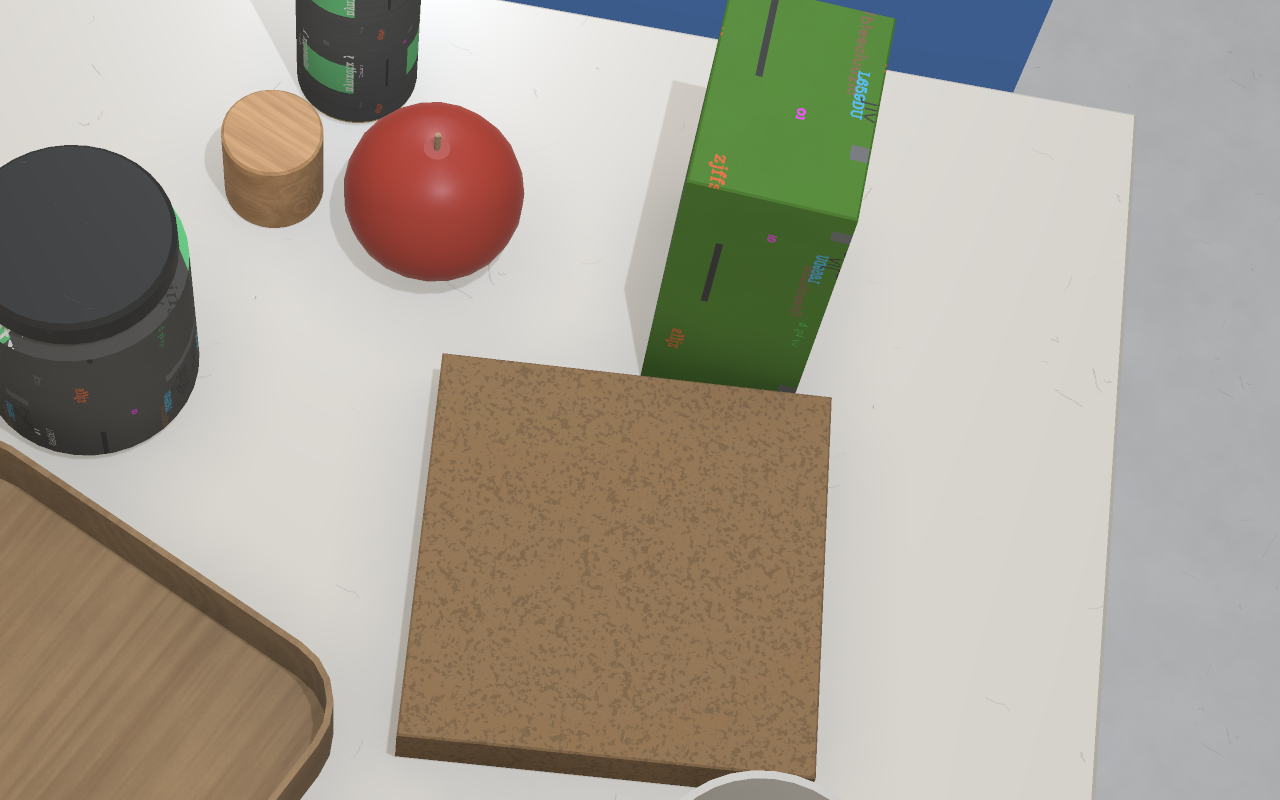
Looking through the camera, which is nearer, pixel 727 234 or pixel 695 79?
pixel 727 234

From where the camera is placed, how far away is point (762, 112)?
3.160 feet

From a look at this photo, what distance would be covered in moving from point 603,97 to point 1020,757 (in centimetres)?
34.9

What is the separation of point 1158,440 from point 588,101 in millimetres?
956

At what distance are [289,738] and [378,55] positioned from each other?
0.957 ft

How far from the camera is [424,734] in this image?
981 millimetres

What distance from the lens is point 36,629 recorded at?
1008 millimetres

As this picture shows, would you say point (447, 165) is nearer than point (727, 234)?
No

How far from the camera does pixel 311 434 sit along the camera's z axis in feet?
3.482

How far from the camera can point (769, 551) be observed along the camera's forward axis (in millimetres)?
1031

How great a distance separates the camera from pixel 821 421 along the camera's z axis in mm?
1060

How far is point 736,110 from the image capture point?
96.2 centimetres

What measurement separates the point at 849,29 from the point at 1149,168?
1167 millimetres

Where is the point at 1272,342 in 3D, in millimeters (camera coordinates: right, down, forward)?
(505, -46, 2038)

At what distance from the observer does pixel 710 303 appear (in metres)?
1.023

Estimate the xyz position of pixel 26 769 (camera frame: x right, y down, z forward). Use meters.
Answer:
(-0.236, 0.142, 0.983)

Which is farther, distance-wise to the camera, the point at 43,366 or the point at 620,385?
the point at 620,385
